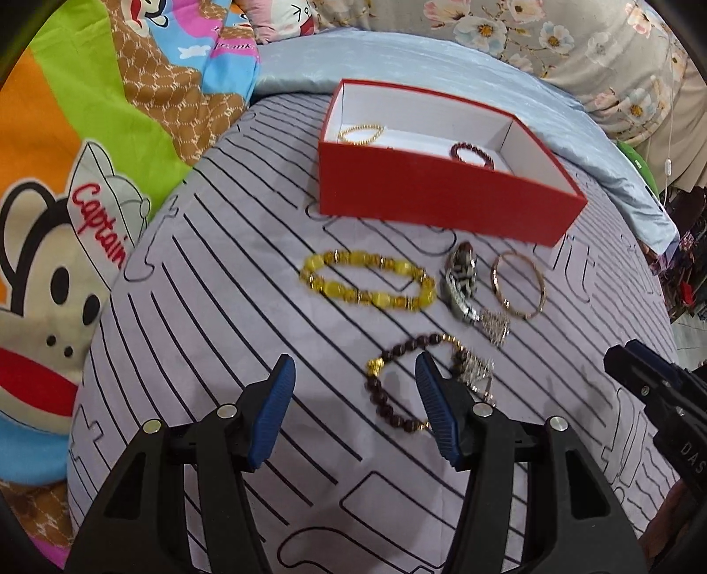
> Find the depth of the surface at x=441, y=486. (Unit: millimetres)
114
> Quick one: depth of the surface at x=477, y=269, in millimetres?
193
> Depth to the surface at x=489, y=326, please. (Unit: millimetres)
168
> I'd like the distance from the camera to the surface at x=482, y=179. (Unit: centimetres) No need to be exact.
16
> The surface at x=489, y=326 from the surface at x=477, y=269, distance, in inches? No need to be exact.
2
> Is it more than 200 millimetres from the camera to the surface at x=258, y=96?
yep
